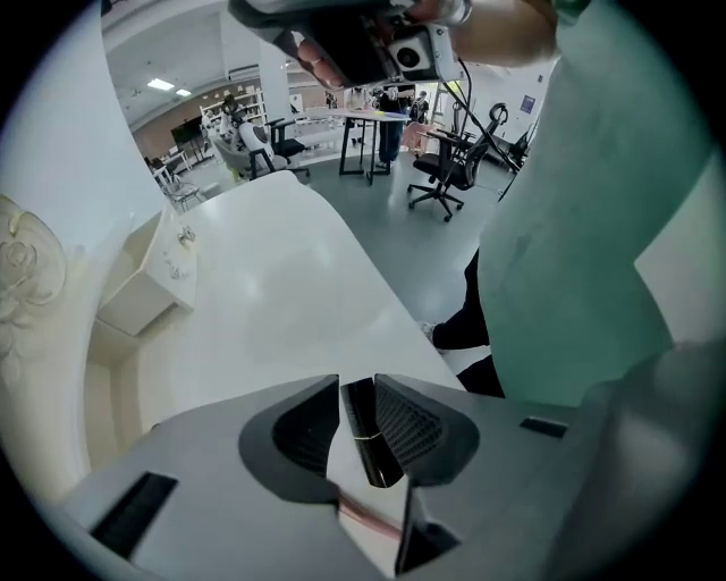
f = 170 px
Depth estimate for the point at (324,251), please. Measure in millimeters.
approx. 208 mm
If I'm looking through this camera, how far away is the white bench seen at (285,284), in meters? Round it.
approx. 0.18 m
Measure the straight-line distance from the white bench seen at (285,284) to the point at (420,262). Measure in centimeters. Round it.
approx. 125 cm
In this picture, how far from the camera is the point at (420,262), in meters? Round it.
approx. 1.29 m
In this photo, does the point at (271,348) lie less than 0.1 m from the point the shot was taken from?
no
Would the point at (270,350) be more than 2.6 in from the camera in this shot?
yes
